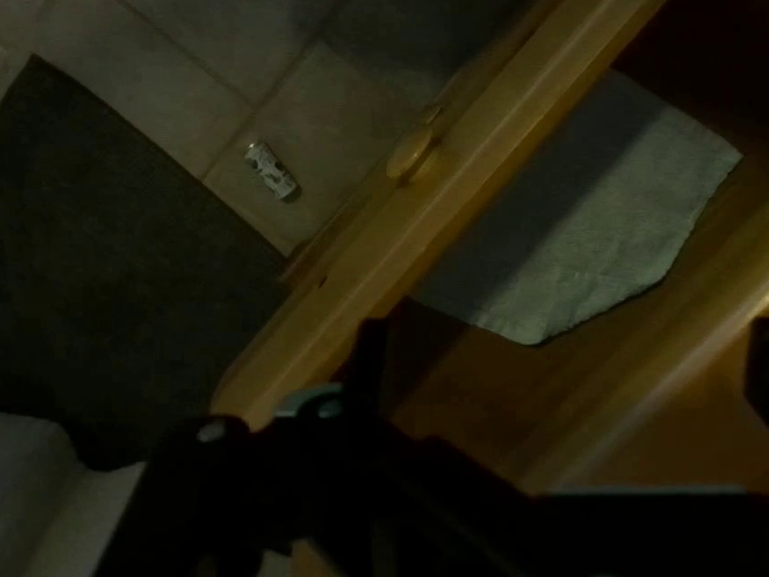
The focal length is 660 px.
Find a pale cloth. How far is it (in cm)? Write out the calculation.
Position in the image: (597, 206)
Endpoints: (493, 333), (688, 115)
Apparent size = √((688 - 493)² + (333 - 115)²) = 292 px
Actual size ≈ 23.8 cm
Depth = focal length × actual size / apparent size = 660 × 23.8 / 292 = 53.8 cm
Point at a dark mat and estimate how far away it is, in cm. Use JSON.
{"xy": [74, 269], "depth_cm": 112.4}
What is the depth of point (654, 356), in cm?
33.1
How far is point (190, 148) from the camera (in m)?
1.087
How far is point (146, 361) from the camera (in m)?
1.203
